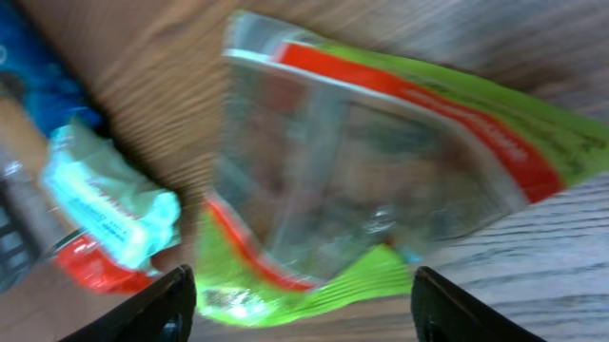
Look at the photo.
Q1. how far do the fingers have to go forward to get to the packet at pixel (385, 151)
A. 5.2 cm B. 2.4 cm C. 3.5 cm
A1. A

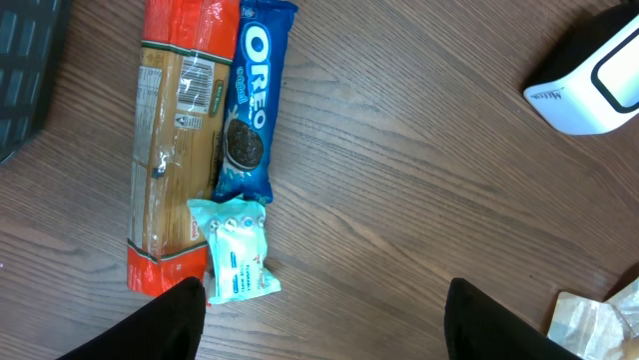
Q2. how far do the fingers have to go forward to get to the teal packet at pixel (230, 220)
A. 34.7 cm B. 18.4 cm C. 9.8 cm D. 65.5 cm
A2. B

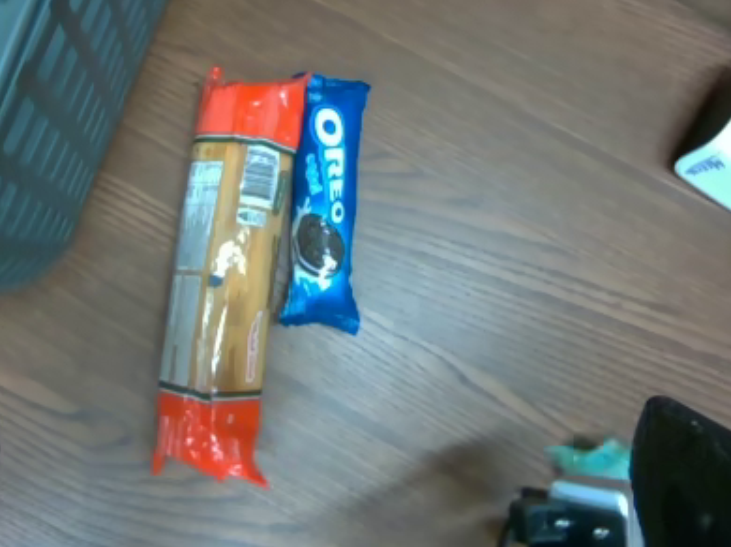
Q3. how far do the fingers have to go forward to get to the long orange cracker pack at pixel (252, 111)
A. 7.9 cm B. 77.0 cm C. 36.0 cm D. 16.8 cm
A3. C

